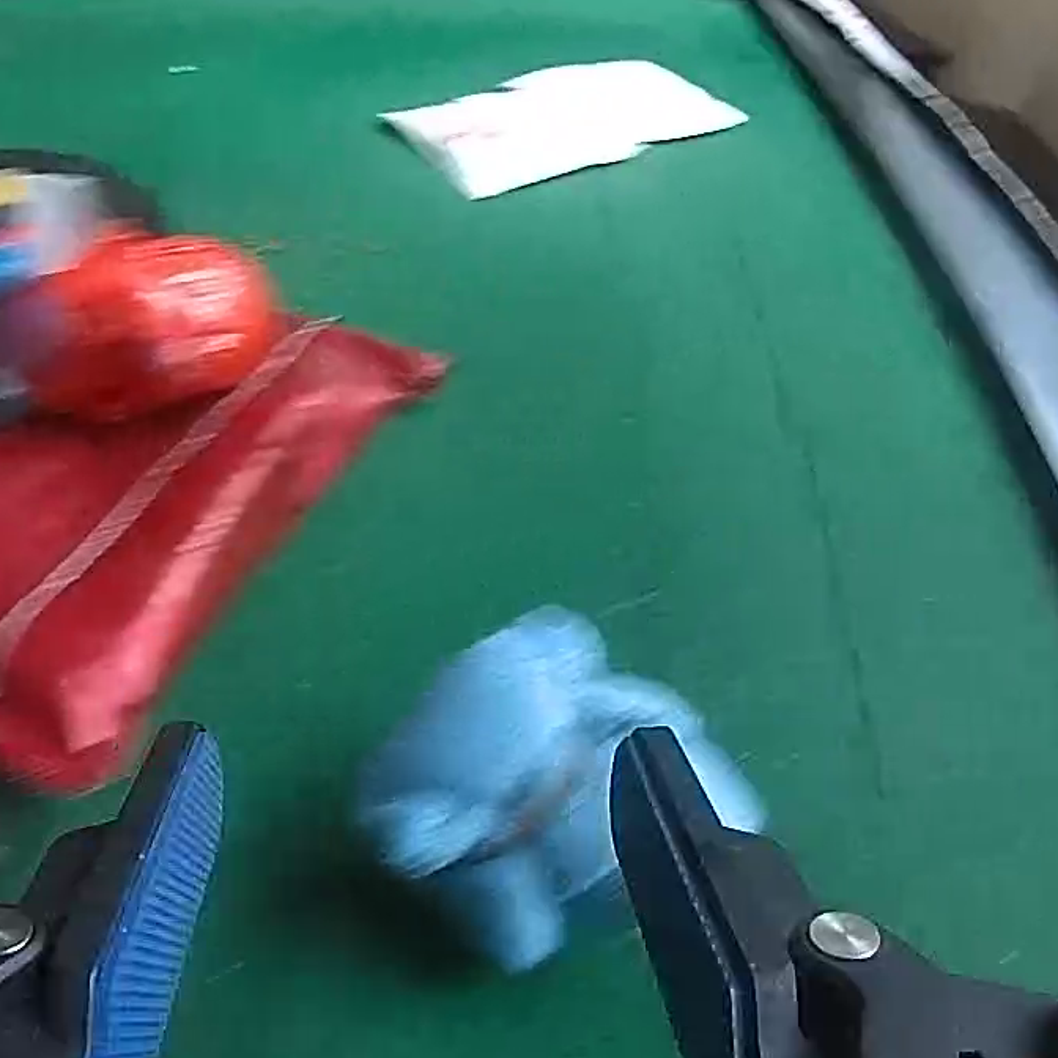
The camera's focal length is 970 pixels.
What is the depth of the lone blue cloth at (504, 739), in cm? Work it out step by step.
Physical size ~ 4.4 cm
Endpoints: (446, 662), (613, 884)
Size in the image = sqrt((613 - 446)**2 + (884 - 662)**2) = 278 px
Depth = focal length * physical size / size in the image = 970 * 4.4 / 278 = 15.4 cm
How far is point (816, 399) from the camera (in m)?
0.248
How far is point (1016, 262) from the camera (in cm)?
29.3
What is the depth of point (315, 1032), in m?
0.145
